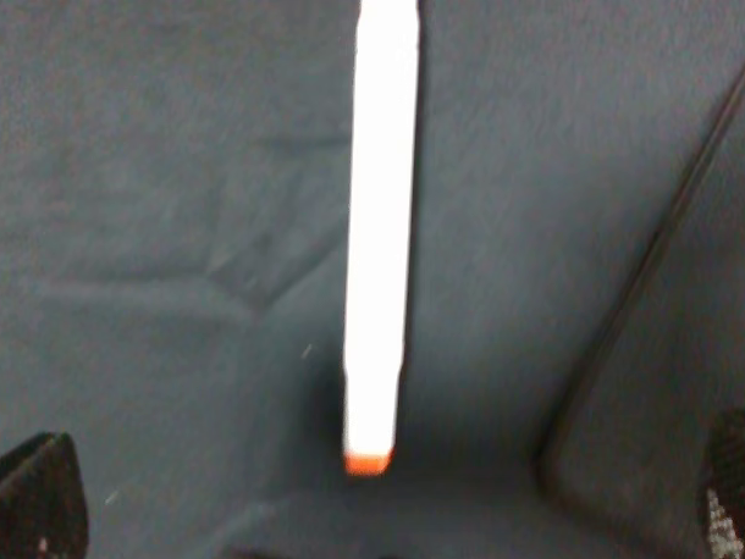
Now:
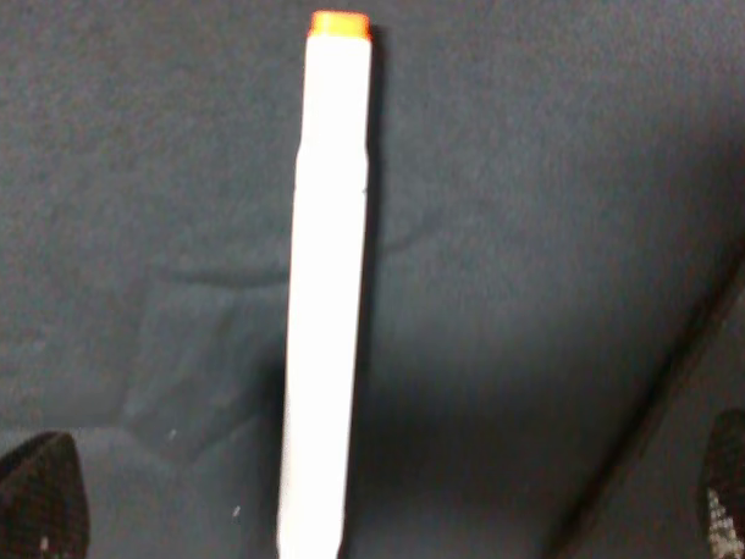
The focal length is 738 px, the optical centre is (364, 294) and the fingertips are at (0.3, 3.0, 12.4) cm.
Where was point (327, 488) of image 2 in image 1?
[389, 316]
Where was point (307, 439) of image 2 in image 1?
[371, 273]
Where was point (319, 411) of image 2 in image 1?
[381, 247]
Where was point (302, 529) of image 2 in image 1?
[368, 353]
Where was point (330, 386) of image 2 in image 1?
[390, 223]
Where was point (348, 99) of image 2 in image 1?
out of view
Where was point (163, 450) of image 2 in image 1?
[243, 298]
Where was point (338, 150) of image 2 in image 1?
[394, 13]
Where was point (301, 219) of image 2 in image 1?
[360, 78]
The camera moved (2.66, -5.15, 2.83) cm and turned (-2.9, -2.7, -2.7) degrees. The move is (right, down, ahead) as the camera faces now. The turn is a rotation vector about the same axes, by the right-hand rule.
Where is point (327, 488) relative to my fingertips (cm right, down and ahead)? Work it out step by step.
Match in image 1: (389, 316)
Lens distortion: small
With the camera's turn undone = (389, 316) rotated by (2.9, 2.7, 2.7) degrees = (424, 281)
Shift in y = 281 − 488 = -207 px
Pixels from centre = 281 − 294 = -13 px
Depth = (focal length × move down − pixels from centre × move ahead) / shift = (738 × (-5.15) − (-13) × 2.83) / (-207) = (-3800.7 − (-36.79)) / (-207) = -3763.91 / (-207) = 18.2 cm
Right of the camera = (x − centre x) × depth / focal length = (327 − 364) × 18.2 / 738 = -0.9 cm
Down from the camera = (y − centre y) × depth / focal length = (488 − 294) × 18.2 / 738 = 4.8 cm
From the fingertips = (right, down, depth) − fingertips = (-0.9, 4.8, 18.2) − (0.3, 3.0, 12.4) = (-1.2, 1.8, 5.8) cm
Would the fingertips close on that exact spot? no
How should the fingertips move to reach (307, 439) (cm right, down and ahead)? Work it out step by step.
Match in image 1: (371, 273)
Lens distortion: small
With the camera's turn undone = (371, 273) rotated by (2.9, 2.7, 2.7) degrees = (408, 237)
Shift in y = 237 − 439 = -202 px
Pixels from centre = 237 − 294 = -57 px
Depth = (focal length × move down − pixels from centre × move ahead) / shift = (738 × (-5.15) − (-57) × 2.83) / (-202) = (-3800.7 − (-161.31)) / (-202) = -3639.39 / (-202) = 18.0 cm
Right of the camera = (x − centre x) × depth / focal length = (307 − 364) × 18.0 / 738 = -1.4 cm
Down from the camera = (y − centre y) × depth / focal length = (439 − 294) × 18.0 / 738 = 3.5 cm
From the fingertips = (right, down, depth) − fingertips = (-1.4, 3.5, 18.0) − (0.3, 3.0, 12.4) = (-1.7, 0.5, 5.6) cm
Would the fingertips close on that exact spot? no
